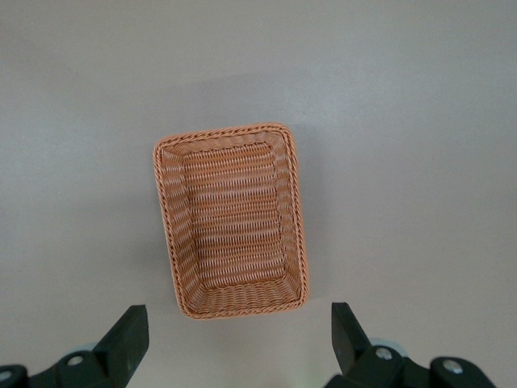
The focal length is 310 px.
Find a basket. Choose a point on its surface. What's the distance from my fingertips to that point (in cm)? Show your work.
Where the fingertips would meet: pixel (239, 309), depth ≈ 16.4 cm
Basket: pixel (227, 181), depth ≈ 59.7 cm
Forward = object depth - fingertip depth = 59.7 - 16.4 = 43.3 cm
Right of the fingertips ≈ -5.2 cm
Down from the fingertips ≈ -8.6 cm
Distance = √(forward² + right² + down²) = √(43.3² + (-5.2)² + (-8.6)²) = 44.5 cm
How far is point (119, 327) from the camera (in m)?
0.125
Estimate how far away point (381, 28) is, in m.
0.547
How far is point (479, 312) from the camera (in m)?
0.629
